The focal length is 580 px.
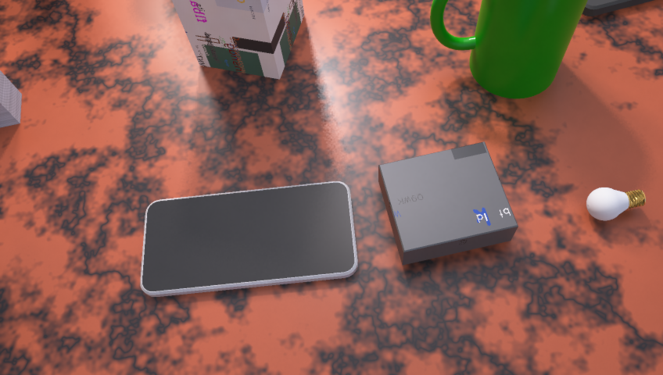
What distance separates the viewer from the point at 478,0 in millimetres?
510

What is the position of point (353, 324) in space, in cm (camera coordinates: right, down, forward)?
(1.4, 9.2, 38.7)

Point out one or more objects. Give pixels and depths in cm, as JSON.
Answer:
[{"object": "bulb", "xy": [613, 202], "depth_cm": 39.0}, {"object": "box", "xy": [446, 203], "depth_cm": 39.3}, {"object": "phone", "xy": [249, 239], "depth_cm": 41.2}]

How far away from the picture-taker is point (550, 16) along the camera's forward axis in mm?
380

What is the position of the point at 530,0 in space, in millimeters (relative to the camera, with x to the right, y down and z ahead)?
(127, -120, 371)

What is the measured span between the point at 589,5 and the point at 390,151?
21.4 cm

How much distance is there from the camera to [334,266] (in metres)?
0.398

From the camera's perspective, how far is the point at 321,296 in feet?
1.303

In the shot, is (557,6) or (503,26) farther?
(503,26)

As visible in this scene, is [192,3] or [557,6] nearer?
[557,6]

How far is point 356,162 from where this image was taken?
44.4 centimetres

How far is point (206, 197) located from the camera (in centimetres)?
43.0

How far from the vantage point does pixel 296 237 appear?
41.0cm

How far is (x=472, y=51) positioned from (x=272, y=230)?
0.214 meters

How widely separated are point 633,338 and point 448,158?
0.166 m

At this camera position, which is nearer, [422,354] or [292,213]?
[422,354]

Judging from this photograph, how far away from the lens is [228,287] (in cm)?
39.8

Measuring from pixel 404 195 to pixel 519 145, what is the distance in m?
0.108
